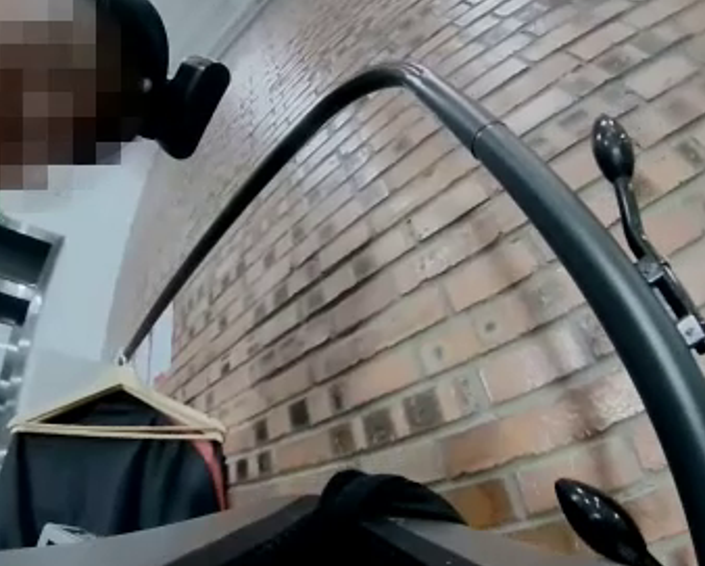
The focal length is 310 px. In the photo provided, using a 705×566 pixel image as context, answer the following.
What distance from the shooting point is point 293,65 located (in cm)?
116.9

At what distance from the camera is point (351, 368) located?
457 millimetres

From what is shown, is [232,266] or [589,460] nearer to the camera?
[589,460]

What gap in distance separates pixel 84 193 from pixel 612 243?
368.2cm

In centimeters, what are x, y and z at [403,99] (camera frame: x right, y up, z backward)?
(10.5, 38.0, -61.9)

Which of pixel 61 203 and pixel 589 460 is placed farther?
pixel 61 203

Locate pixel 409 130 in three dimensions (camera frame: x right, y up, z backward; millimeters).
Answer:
(106, 285, -570)

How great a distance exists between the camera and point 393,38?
750mm

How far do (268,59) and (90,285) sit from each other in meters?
2.086

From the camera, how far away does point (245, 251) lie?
810 millimetres

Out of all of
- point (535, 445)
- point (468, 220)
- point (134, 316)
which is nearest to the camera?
point (535, 445)

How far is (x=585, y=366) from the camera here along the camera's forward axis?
0.272 meters

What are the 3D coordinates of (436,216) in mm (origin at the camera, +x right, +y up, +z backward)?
(123, 99, -459)

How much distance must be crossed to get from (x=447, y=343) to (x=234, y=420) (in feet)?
1.560

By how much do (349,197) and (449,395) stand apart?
16.08 inches

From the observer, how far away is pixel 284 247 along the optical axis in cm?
69.0

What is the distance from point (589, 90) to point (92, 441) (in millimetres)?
1038

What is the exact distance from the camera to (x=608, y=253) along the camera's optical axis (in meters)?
0.107

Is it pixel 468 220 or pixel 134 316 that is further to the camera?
pixel 134 316

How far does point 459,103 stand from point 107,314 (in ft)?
8.875

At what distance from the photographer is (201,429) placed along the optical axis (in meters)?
0.585

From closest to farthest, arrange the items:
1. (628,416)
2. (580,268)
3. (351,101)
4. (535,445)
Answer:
(580,268) → (628,416) → (535,445) → (351,101)

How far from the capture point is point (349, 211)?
588 mm
